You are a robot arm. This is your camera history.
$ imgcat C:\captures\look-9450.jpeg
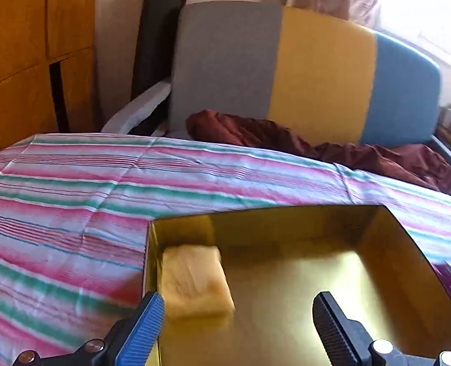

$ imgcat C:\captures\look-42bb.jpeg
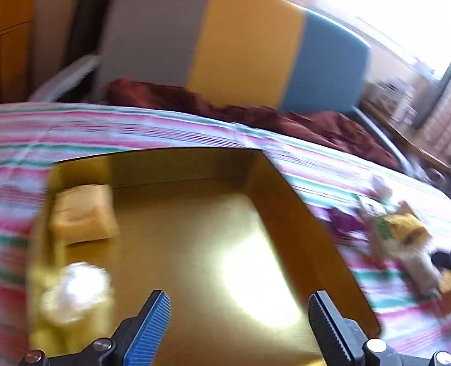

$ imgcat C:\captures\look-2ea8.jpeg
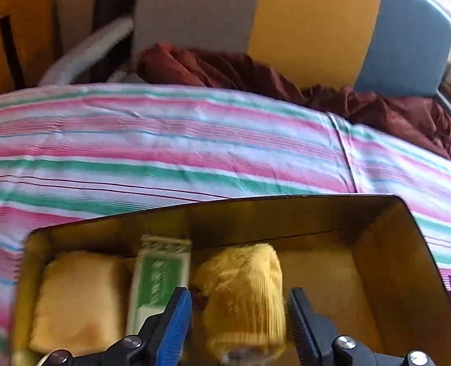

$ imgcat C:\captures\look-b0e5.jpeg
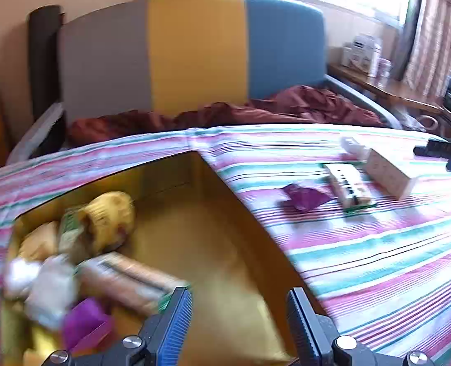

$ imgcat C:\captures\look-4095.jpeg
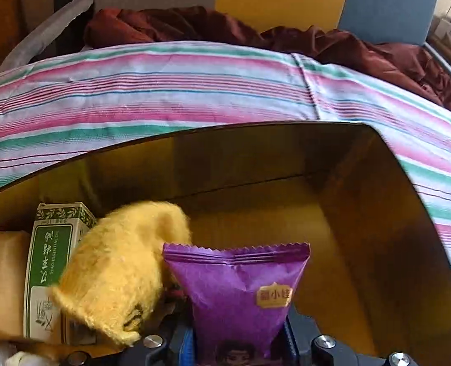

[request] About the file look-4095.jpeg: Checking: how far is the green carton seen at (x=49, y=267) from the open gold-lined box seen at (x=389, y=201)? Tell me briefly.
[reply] About 7.2 in, straight-line.
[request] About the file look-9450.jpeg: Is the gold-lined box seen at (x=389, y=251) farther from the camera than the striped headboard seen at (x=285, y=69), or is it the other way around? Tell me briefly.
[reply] The striped headboard is further.
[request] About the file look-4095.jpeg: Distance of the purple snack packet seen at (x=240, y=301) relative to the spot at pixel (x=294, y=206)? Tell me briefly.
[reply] Straight line: 3.6 in.
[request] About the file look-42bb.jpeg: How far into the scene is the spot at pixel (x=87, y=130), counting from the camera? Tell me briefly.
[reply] 15.2 in or so.
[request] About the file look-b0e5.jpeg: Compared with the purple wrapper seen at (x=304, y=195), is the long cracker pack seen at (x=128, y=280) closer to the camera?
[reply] Yes
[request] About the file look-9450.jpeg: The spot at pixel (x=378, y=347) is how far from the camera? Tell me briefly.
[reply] Depth: 2.3 in.
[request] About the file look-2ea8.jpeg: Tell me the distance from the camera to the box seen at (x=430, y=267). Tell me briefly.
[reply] Roughly 5.2 in.
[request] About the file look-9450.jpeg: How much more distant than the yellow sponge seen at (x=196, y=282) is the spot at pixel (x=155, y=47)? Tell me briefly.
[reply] Close to 27.6 in.
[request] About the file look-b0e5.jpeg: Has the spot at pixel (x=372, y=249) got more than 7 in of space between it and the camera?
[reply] Yes
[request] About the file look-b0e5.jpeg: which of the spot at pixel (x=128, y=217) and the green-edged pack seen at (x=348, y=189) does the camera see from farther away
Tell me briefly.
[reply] Looks like the green-edged pack seen at (x=348, y=189).
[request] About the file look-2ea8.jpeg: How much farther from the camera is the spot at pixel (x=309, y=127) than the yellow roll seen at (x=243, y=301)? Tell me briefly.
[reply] Roughly 7.5 in farther from the camera.
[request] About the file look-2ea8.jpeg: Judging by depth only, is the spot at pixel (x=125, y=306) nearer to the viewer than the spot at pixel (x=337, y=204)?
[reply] Yes
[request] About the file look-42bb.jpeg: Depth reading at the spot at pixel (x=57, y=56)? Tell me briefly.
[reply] I'd estimate 37.4 in.
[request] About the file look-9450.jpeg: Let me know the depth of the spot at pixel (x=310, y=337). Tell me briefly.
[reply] The depth is 7.4 in.
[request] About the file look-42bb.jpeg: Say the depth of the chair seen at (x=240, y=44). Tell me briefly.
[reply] I'd estimate 34.3 in.
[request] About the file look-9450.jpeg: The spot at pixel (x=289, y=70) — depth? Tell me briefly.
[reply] Its depth is about 32.9 in.
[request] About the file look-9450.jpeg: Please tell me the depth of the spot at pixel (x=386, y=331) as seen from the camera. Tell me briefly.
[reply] Somewhere near 7.4 in.
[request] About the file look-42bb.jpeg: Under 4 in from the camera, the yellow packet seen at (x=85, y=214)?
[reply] No
